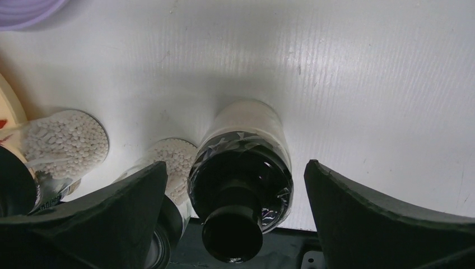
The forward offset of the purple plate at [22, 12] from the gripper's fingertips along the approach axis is 128 millimetres.
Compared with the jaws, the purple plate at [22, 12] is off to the left.
